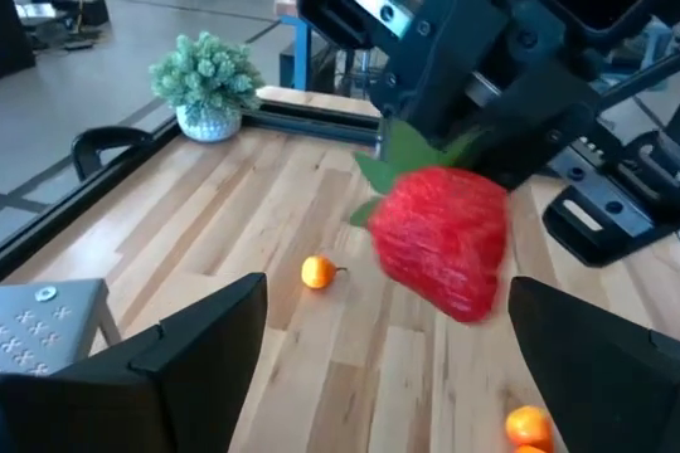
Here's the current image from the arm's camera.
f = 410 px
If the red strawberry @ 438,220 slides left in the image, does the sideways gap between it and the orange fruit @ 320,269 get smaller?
yes
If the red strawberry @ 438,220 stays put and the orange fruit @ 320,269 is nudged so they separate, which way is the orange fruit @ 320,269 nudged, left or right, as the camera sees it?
left
